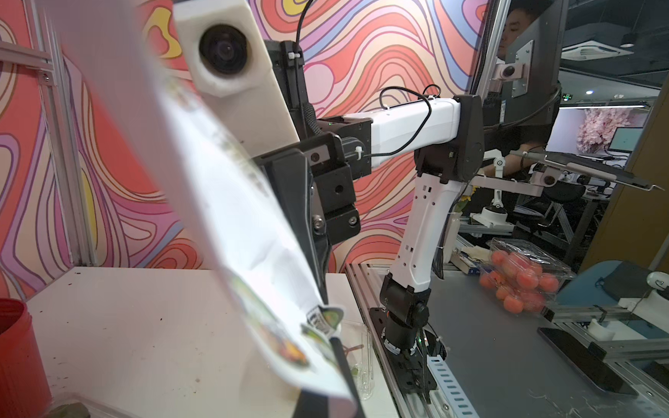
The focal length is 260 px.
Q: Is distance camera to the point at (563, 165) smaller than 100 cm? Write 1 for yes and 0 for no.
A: 1
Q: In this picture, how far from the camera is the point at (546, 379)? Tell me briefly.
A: It's about 52.5 cm away.
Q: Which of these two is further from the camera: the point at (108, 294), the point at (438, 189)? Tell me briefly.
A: The point at (108, 294) is farther.
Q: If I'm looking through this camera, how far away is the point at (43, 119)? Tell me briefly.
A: Close to 55.1 cm.
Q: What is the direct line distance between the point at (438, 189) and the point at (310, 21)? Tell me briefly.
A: Best guess: 49.9 cm.
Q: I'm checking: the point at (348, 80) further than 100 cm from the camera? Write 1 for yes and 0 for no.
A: 0
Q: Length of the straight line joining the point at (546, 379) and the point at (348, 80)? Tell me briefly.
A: My estimate is 75.9 cm.
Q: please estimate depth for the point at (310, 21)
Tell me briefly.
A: It's about 62.1 cm away.
